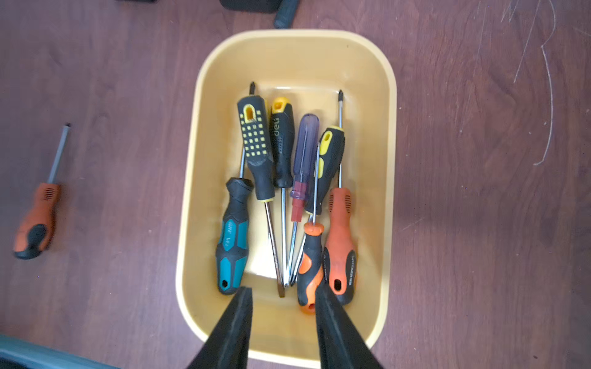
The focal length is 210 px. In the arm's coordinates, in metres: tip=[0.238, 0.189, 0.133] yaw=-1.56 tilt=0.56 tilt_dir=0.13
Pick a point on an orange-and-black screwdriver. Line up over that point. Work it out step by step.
Orange-and-black screwdriver: at (339, 255)
Where the gripper would land: (296, 245)
Offset right in the image: about 0.040 m
Offset up in the image: about -0.002 m
Image right, in the arm's axes = (cos(yaw), sin(yaw)) = (cos(-1.56), sin(-1.56)) = (0.011, -1.000)
Image up, in the arm's axes = (-sin(yaw), cos(yaw)) = (1.000, 0.011)
Move = offset right * image right + offset up * image up = 0.040 * (0.011, -1.000) + (-0.002) * (1.000, 0.011) = (-0.002, -0.040) m
Target = tip + move = (0.238, 0.189) + (-0.002, -0.040) = (0.236, 0.149) m
Distance to move = sqrt((-0.002)^2 + (-0.040)^2) = 0.040 m
Lined up before the move (within 0.02 m)? 0.040 >= 0.02, so no
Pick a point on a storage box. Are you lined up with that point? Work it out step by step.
Storage box: at (300, 65)
Where the gripper would land: (296, 245)
Offset right in the image: about 0.005 m
Offset up in the image: about 0.168 m
Image right, in the arm's axes = (cos(yaw), sin(yaw)) = (cos(-1.56), sin(-1.56)) = (0.011, -1.000)
Image up, in the arm's axes = (-sin(yaw), cos(yaw)) = (1.000, 0.011)
Move = offset right * image right + offset up * image up = 0.005 * (0.011, -1.000) + 0.168 * (1.000, 0.011) = (0.168, -0.003) m
Target = tip + move = (0.238, 0.189) + (0.168, -0.003) = (0.406, 0.186) m
Distance to move = sqrt(0.168^2 + (-0.003)^2) = 0.168 m
Lined up (within 0.02 m)? 0.168 >= 0.02, so no
